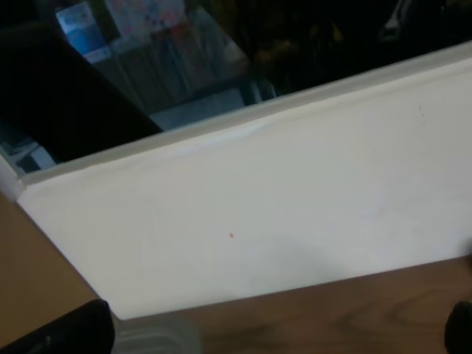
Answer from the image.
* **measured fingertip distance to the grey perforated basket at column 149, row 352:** 36 cm.
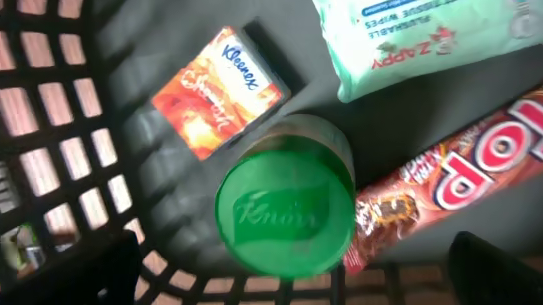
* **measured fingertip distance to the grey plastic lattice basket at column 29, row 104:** 18 cm.
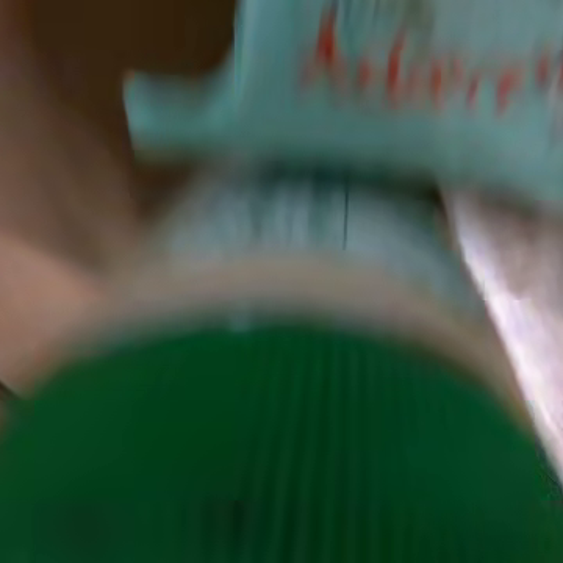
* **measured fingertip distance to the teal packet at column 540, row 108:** 7 cm.
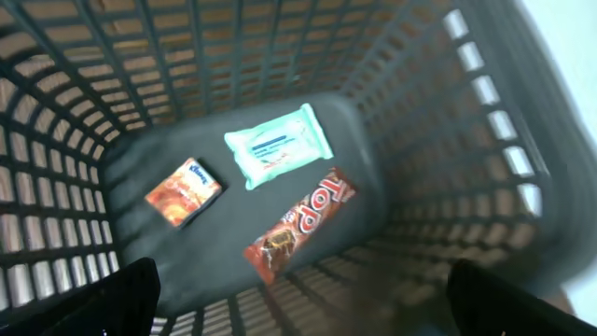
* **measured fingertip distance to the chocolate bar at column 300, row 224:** 30 cm.
